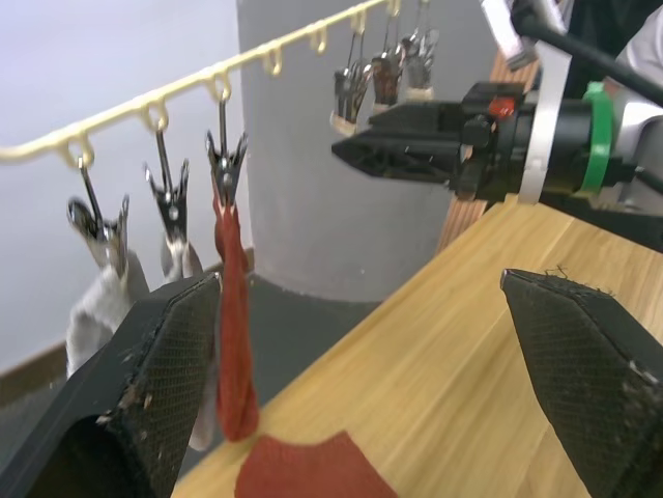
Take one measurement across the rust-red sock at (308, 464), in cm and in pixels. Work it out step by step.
True span ≈ 9.1 cm
Edges: (242, 464), (371, 464)
Apparent span = 371 - 242 = 129 px
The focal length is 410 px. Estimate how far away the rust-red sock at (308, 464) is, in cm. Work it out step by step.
Distance = focal length * true span / apparent span = 410 * 9.1 / 129 = 28.9 cm
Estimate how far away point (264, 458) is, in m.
0.289
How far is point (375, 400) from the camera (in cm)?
32.5
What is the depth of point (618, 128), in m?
0.181
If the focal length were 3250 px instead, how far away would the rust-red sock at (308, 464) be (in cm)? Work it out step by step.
Distance = focal length * true span / apparent span = 3250 * 9.1 / 129 = 229.3 cm
